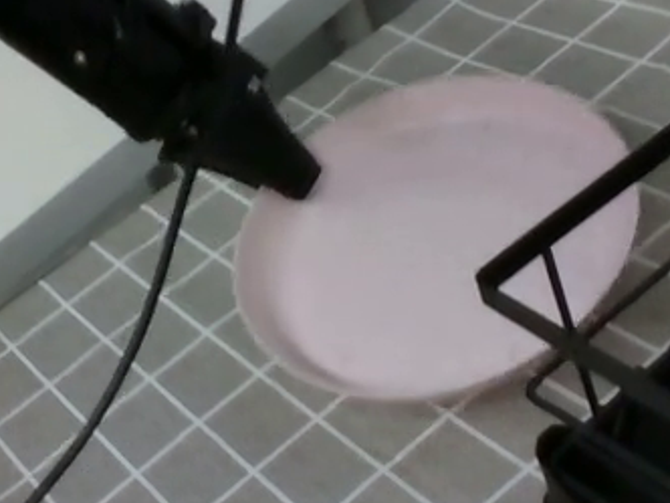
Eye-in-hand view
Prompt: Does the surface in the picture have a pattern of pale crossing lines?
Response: Yes, pale lines cross the grey surface in a grid pattern.

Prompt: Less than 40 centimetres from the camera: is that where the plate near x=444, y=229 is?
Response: No

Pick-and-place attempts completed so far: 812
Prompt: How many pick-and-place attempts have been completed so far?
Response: So far, 812 pick-and-place attempts have been completed.

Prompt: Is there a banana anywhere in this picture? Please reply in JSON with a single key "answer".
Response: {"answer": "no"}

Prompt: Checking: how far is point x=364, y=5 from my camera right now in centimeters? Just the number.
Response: 101.0

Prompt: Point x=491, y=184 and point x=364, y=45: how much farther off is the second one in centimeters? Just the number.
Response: 17.3

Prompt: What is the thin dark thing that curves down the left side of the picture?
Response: It is a black cable.

